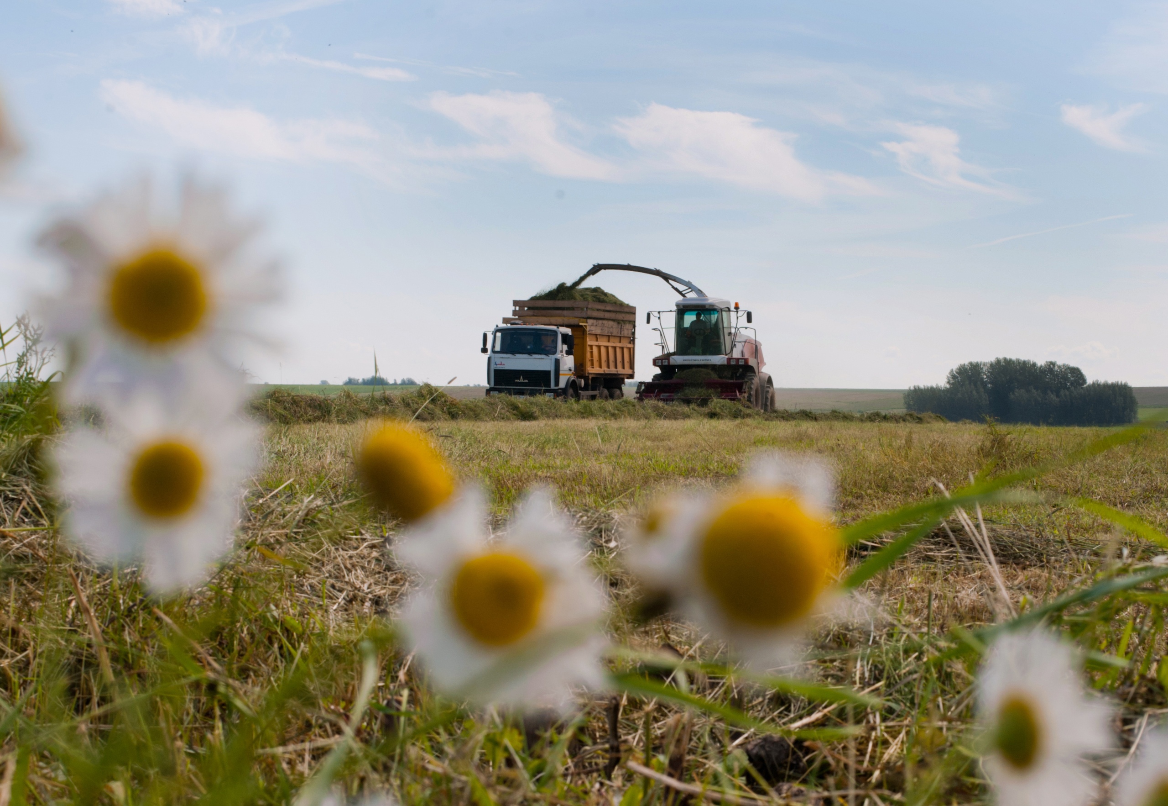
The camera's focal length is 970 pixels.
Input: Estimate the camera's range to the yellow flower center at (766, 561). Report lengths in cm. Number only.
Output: 12.9
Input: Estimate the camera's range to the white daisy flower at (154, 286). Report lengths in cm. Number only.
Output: 14.8
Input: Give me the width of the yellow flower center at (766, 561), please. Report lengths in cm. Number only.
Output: 1.8
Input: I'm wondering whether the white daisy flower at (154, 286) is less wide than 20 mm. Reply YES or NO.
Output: NO.
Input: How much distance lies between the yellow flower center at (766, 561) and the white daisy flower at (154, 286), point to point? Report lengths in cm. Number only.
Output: 10.0
